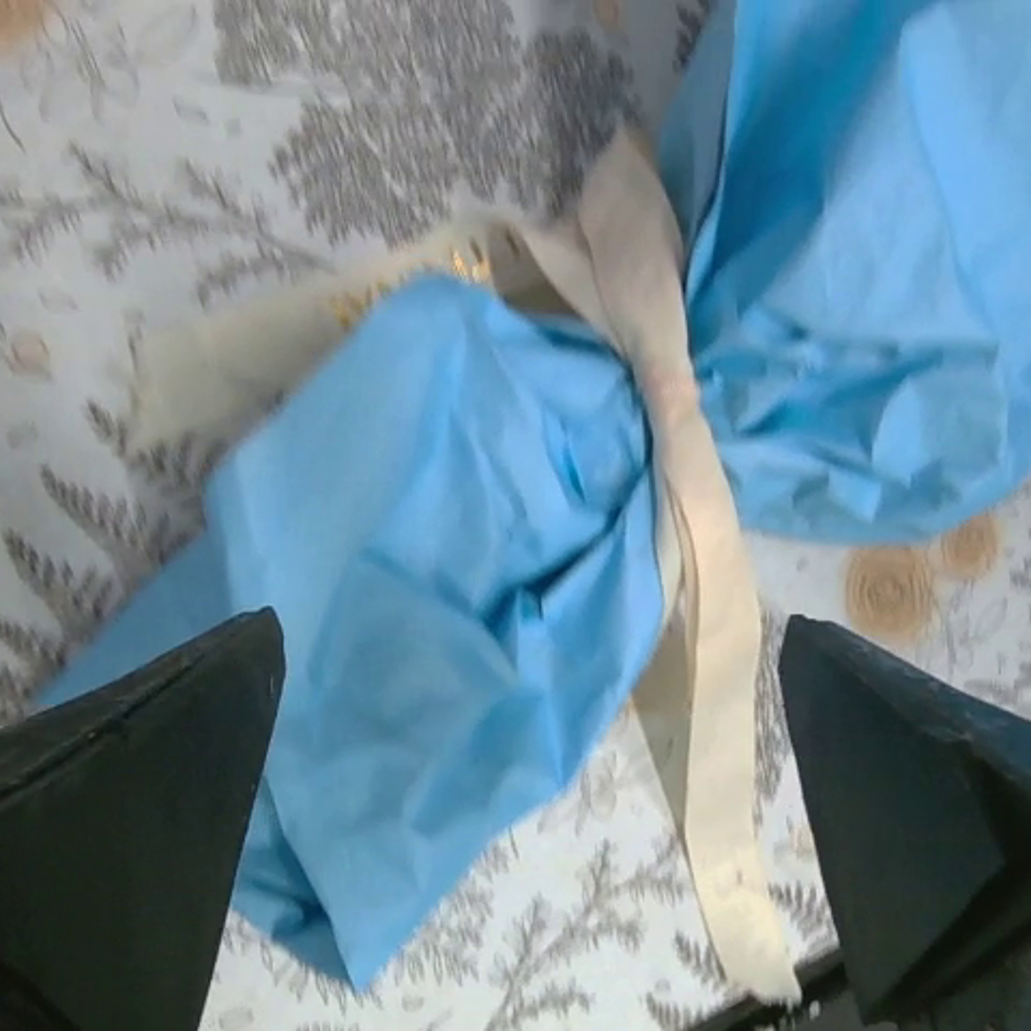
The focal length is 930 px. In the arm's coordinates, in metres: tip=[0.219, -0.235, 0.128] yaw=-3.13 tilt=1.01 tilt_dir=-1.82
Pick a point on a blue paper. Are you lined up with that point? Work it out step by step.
Blue paper: pixel (447, 540)
Where the gripper would land if lowered vertically: (432, 630)
Gap right in the image ≈ 0.004 m
Gap up in the image ≈ 0.021 m
Image right, in the arm's axes = (cos(yaw), sin(yaw)) = (cos(-3.13), sin(-3.13)) = (-1.000, -0.012)
Image up, in the arm's axes = (-sin(yaw), cos(yaw)) = (0.012, -1.000)
Move = gap right · image right + gap up · image up = 0.004 · (-1.000, -0.012) + 0.021 · (0.012, -1.000) = (-0.004, -0.021) m
Goal = tip + move = (0.219, -0.235) + (-0.004, -0.021) = (0.215, -0.256) m
Length of the move = √((-0.004)² + (-0.021)²) = 0.021 m
Lined up (within 0.02 m)? 0.021 ≥ 0.02, so no
